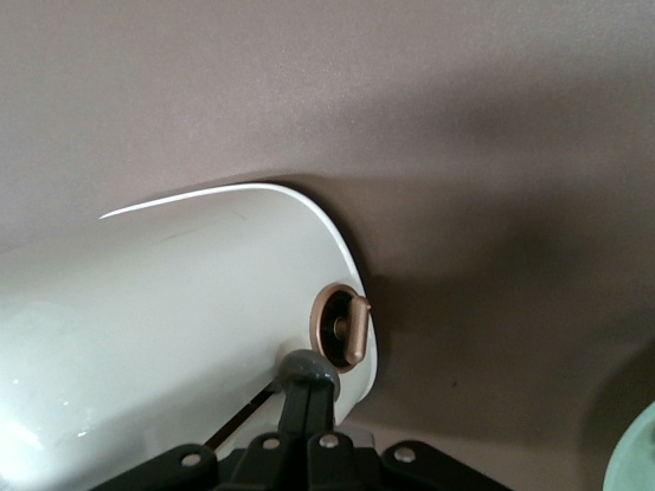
<question>Locate the toaster button and estimate the distance from the camera (cm).</question>
<answer>x=357, y=330, 20.1 cm</answer>
